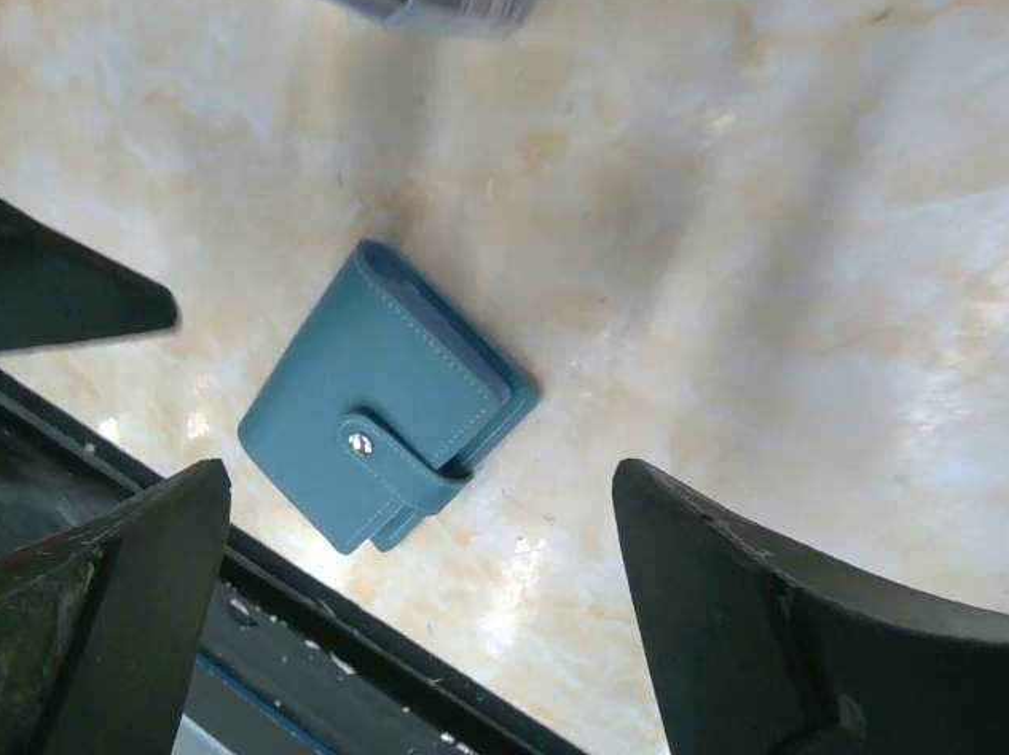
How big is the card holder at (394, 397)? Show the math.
Physical size ≈ 8.1 cm
Edges: (297, 333), (460, 490)
Apparent size = √((460 − 297)² + (490 − 333)²) = 226 px
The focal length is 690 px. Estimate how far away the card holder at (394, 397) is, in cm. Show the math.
Depth = focal length × physical size ÷ apparent size = 690 × 8.1 ÷ 226 = 24.7 cm
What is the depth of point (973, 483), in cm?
17.8
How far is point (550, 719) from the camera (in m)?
0.277
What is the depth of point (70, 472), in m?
0.386
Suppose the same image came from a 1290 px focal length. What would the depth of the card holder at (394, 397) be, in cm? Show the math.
Depth = focal length × physical size ÷ apparent size = 1290 × 8.1 ÷ 226 = 46.2 cm
